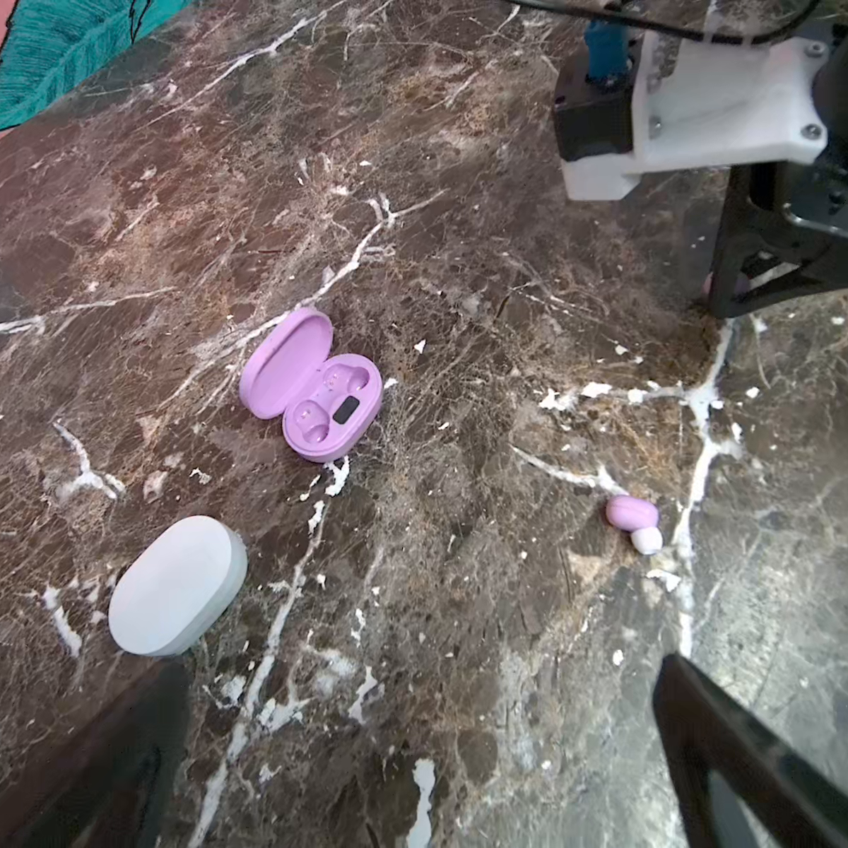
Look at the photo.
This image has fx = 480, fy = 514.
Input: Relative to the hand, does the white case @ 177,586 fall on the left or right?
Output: Confirmed: left.
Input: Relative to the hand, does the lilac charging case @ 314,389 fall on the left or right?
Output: Confirmed: left.
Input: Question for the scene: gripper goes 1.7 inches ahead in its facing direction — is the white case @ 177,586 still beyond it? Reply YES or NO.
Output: YES
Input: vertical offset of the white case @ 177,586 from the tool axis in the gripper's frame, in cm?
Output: It's 7.0 centimeters down.
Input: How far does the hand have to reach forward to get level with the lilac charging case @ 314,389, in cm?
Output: 17.0 centimeters ahead.
